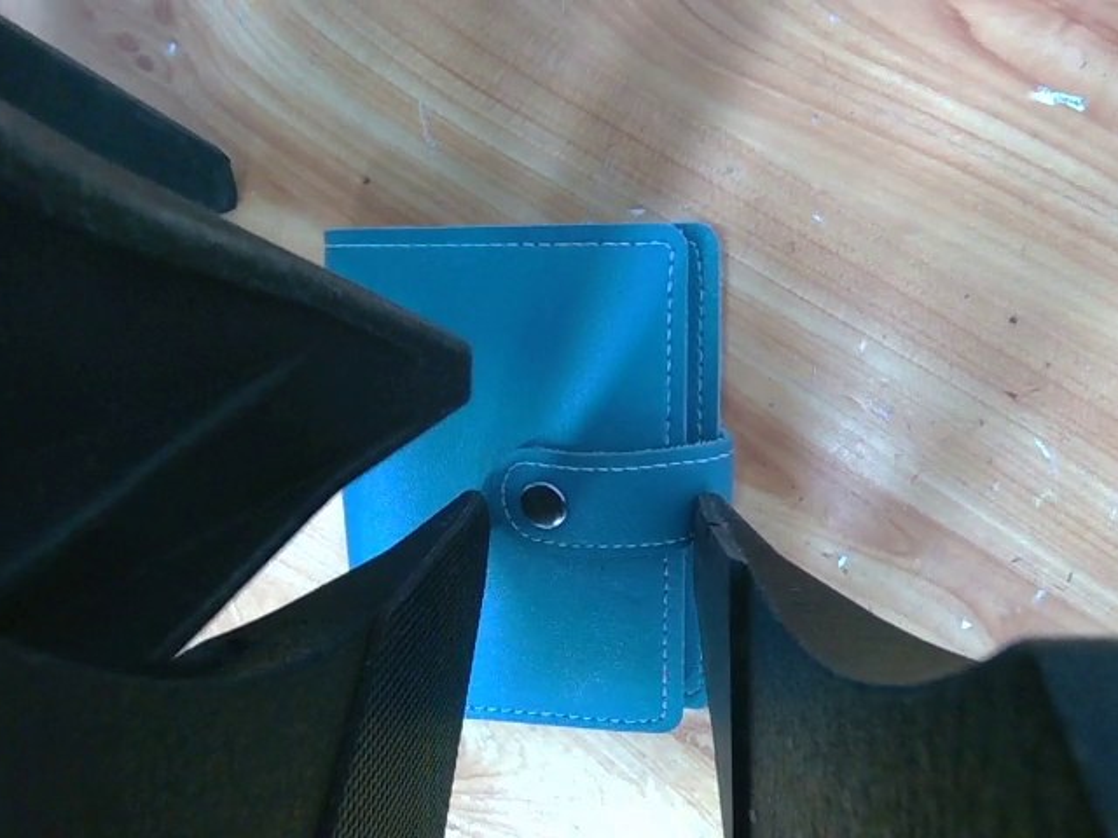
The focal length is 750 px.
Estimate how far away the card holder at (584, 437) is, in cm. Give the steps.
Physical span: about 10.1 cm
Edge pixels: (526, 228), (536, 722)
Span in pixels = sqrt((536 - 526)^2 + (722 - 228)^2) = 494 px
Distance = focal length * physical span / span in pixels = 750 * 10.1 / 494 = 15.3 cm
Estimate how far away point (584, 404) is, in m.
0.14
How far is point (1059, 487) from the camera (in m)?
0.15
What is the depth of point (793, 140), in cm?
14.5
